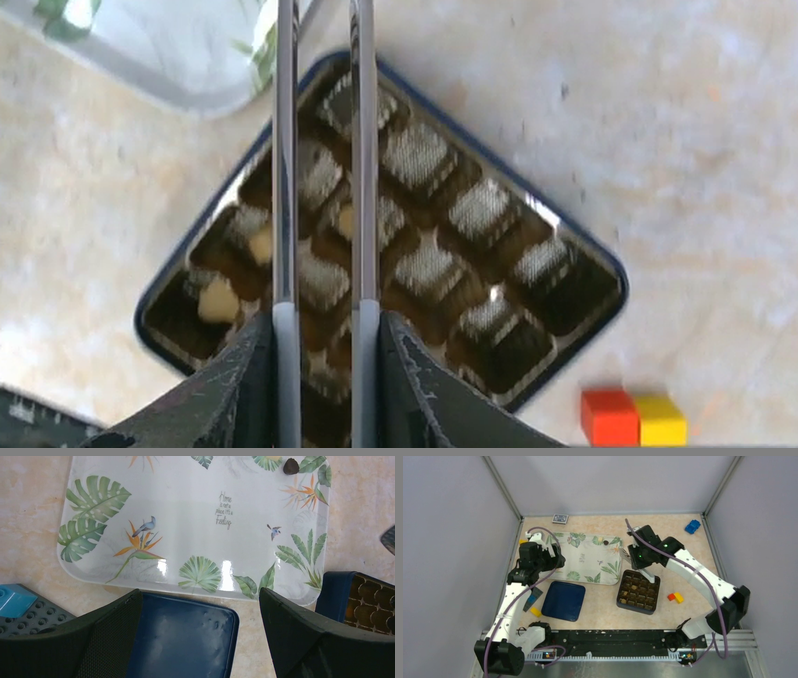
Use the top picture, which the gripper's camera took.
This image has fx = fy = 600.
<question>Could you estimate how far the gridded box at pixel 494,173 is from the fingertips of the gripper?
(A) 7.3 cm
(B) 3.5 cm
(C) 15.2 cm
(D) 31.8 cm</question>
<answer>C</answer>
